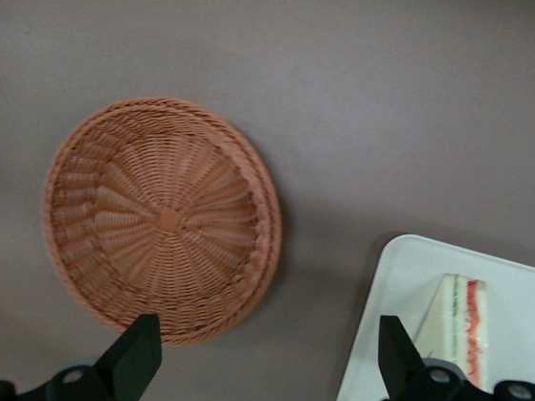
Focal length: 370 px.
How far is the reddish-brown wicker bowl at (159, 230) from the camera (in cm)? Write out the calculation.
True size: about 27.7 cm
Edges: (162, 99), (162, 328)
Size in the image = 328 - 99 = 229 px
Distance from the camera = focal length * true size / size in the image = 370 * 27.7 / 229 = 44.8 cm
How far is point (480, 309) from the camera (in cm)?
42.5
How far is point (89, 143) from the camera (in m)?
0.437
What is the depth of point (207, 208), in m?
0.457
